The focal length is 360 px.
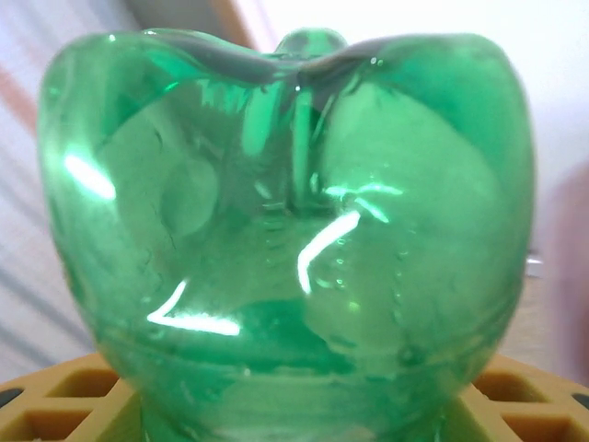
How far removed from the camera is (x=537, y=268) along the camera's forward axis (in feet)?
1.738

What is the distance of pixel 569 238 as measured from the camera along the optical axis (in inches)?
9.86

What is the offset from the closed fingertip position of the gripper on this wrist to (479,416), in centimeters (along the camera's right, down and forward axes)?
(2.9, -0.3, -3.8)

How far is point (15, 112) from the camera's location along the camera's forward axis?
0.632m

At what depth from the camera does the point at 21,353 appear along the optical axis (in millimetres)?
690

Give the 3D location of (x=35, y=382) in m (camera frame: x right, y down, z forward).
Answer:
(-0.047, 0.030, 0.066)

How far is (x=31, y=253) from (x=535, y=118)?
0.859 meters

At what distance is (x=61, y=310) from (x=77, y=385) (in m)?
0.802

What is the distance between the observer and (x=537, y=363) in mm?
439

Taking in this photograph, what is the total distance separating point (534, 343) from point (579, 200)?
0.294m

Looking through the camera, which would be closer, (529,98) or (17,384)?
(17,384)

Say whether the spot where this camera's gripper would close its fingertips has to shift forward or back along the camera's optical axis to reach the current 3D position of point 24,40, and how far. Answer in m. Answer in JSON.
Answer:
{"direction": "forward", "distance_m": 0.531}

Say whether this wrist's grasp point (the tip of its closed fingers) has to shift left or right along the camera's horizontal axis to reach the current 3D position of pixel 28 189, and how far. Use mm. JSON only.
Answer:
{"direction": "left", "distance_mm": 487}

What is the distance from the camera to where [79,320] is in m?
0.758

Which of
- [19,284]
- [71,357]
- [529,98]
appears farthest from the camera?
[71,357]

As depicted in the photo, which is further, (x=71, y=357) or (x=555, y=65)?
(x=71, y=357)

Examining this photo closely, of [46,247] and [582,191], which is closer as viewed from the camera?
[582,191]

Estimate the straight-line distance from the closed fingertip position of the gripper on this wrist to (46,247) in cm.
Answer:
76.7

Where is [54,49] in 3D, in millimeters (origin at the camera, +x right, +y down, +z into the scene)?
(-434, -309, 656)

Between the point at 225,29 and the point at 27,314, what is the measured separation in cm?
66.0

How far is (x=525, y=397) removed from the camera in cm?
6.4

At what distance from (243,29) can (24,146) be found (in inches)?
17.68

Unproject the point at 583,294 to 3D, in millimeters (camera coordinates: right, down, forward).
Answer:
(234, 61, 289)

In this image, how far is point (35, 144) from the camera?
660 millimetres

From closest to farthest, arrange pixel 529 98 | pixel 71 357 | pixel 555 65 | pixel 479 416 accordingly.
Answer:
pixel 479 416, pixel 555 65, pixel 529 98, pixel 71 357

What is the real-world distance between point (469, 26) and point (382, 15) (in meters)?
0.116

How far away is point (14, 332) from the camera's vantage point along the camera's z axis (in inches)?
26.64
